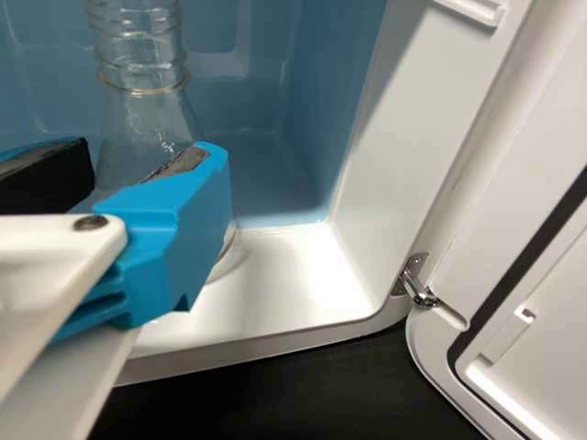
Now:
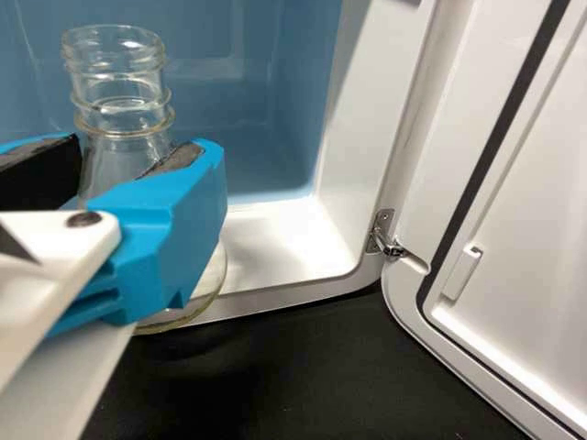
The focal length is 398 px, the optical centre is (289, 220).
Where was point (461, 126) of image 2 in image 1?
[531, 176]
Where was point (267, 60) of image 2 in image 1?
[279, 64]
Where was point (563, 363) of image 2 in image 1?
out of view
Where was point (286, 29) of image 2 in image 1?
[305, 33]
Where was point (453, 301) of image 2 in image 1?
[492, 363]
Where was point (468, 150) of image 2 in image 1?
[536, 205]
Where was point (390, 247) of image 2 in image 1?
[422, 297]
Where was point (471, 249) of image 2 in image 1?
[523, 313]
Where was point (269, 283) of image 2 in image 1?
[281, 328]
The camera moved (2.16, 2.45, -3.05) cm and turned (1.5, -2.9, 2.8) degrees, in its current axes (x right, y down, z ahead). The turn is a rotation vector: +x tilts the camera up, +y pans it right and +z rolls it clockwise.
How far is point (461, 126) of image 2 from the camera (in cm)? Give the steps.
In image 1: (531, 176)
Lens distortion: small
Corrected for the turn = (531, 176) rotated by (-1.5, 2.9, -2.8) degrees = (556, 173)
Disparity in x = 556 − 461 = 95 px
Pixels from centre = 556 − 289 = 267 px
Depth = (focal length × move right − pixels from centre × move ahead) / disparity = (398 × 2.16 − 267 × (-3.05)) / 95 = (859.68 − (-814.35)) / 95 = 1674.03 / 95 = 17.6 cm
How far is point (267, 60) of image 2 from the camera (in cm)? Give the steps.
In image 1: (279, 64)
Lens distortion: small
Corrected for the turn = (279, 64) rotated by (-1.5, 2.9, -2.8) degrees = (292, 76)
Disparity in x = 292 − 267 = 25 px
Pixels from centre = 292 − 289 = 3 px
Depth = (focal length × move right − pixels from centre × move ahead) / disparity = (398 × 2.16 − 3 × (-3.05)) / 25 = (859.68 − (-9.15)) / 25 = 868.83 / 25 = 34.8 cm
